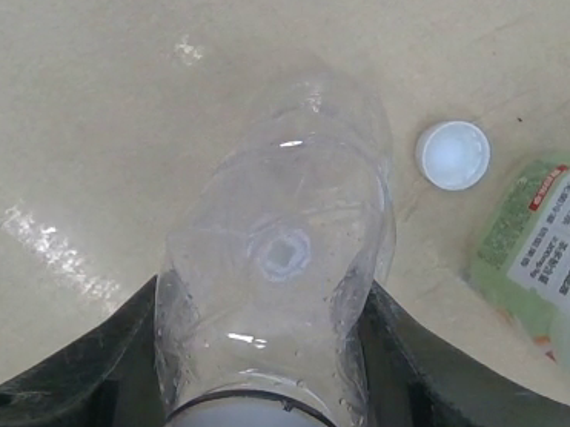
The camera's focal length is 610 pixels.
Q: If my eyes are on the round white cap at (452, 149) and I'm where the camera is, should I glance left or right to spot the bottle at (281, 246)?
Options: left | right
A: left
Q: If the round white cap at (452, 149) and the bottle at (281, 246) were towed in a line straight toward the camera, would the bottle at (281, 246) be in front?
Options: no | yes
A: yes
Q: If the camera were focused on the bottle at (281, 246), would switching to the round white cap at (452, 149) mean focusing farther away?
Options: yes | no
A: yes
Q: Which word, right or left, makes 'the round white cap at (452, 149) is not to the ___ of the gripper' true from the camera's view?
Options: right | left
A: left
